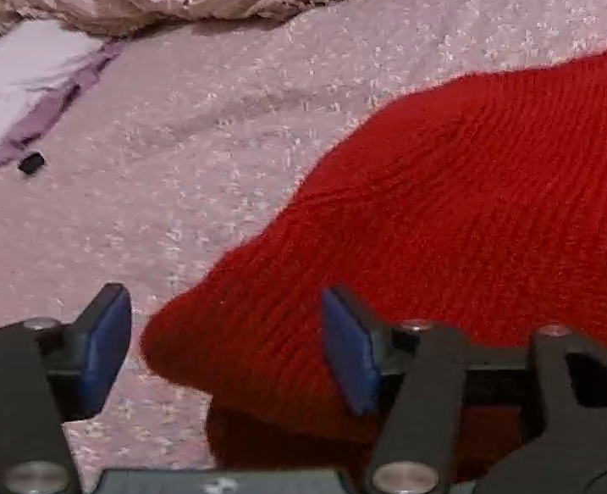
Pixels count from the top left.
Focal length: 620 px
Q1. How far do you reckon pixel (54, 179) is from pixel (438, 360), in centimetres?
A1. Roughly 59.9 centimetres in a straight line.

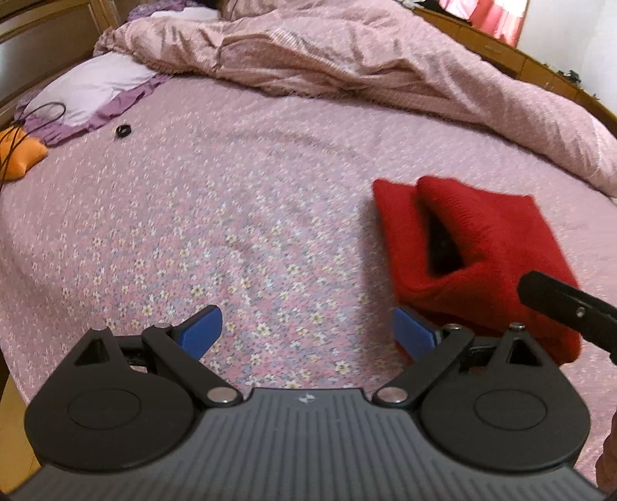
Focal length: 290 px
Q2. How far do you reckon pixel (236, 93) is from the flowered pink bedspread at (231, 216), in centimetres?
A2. Roughly 39.7 centimetres in a straight line.

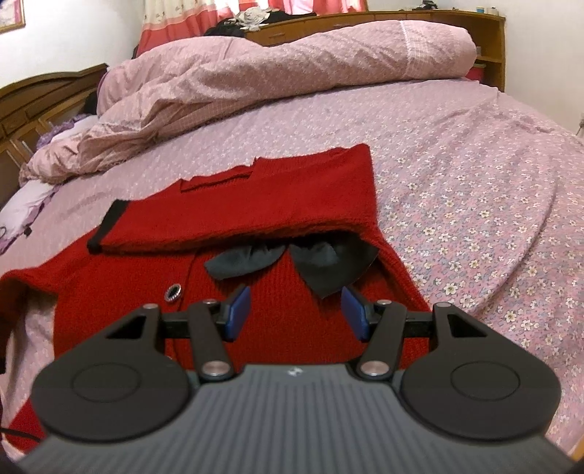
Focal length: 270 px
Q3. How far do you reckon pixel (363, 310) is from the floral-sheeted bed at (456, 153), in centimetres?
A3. Roughly 33.8 centimetres in a straight line.

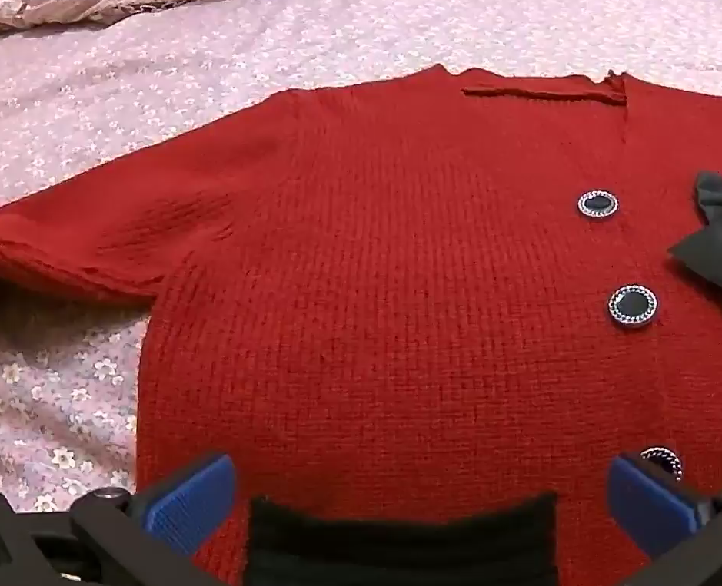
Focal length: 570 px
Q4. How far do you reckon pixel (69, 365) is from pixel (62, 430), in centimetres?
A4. Roughly 3.4 centimetres in a straight line.

